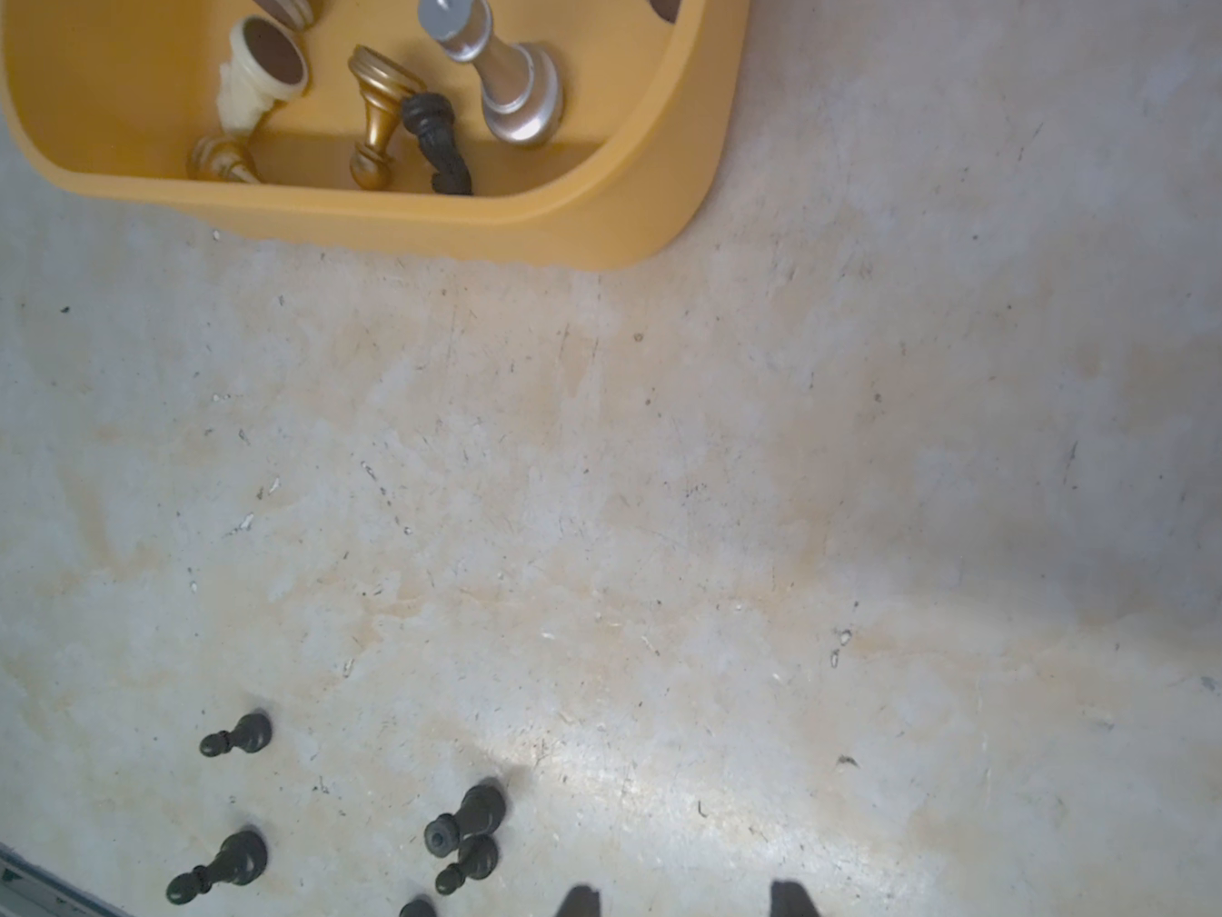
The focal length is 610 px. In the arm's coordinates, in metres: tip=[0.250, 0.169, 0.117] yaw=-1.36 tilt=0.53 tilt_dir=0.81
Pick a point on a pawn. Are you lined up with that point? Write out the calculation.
Pawn: pixel (253, 732)
Where the gripper would land: (793, 697)
Offset right in the image: about -0.225 m
Offset up in the image: about -0.034 m
Image right, in the arm's axes = (cos(yaw), sin(yaw)) = (cos(-1.36), sin(-1.36)) = (0.209, -0.978)
Image up, in the arm's axes = (-sin(yaw), cos(yaw)) = (0.978, 0.209)
Move = offset right * image right + offset up * image up = -0.225 * (0.209, -0.978) + (-0.034) * (0.978, 0.209) = (-0.080, 0.213) m
Target = tip + move = (0.250, 0.169) + (-0.080, 0.213) = (0.170, 0.382) m
Length of the move = sqrt((-0.080)^2 + 0.213^2) = 0.228 m
Lined up (within 0.02 m)? 0.228 >= 0.02, so no
